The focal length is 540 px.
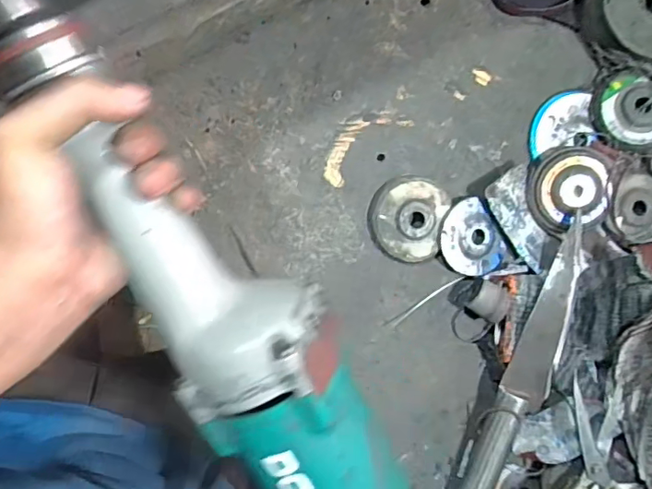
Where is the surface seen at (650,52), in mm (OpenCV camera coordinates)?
(294, -174, 497)

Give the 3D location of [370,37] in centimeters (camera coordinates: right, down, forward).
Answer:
(4.1, -19.4, 51.0)

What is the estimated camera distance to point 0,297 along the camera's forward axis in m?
0.239

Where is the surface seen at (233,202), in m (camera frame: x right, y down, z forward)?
(-0.087, -0.039, 0.509)

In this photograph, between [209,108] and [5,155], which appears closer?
[5,155]

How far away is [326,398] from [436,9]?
1.282ft

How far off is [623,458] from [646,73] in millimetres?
372

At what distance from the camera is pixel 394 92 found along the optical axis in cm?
51.9

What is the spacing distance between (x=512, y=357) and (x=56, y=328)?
418 millimetres

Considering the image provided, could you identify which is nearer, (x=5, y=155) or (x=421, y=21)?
(x=5, y=155)

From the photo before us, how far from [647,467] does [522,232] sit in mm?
256

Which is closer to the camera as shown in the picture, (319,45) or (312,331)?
(312,331)

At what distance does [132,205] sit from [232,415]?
0.124 meters

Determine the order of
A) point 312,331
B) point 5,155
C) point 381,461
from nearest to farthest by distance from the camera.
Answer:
point 5,155 → point 312,331 → point 381,461

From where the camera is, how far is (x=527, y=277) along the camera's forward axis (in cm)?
53.1

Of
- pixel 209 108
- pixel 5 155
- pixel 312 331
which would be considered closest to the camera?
pixel 5 155

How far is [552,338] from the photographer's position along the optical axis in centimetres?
53.8

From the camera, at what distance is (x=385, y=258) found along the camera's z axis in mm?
529

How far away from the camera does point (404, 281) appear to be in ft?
1.753

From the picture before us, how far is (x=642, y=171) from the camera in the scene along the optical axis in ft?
1.793

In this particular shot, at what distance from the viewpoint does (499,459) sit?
0.531 metres

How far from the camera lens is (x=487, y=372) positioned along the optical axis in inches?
21.67

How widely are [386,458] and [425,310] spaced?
0.225 meters
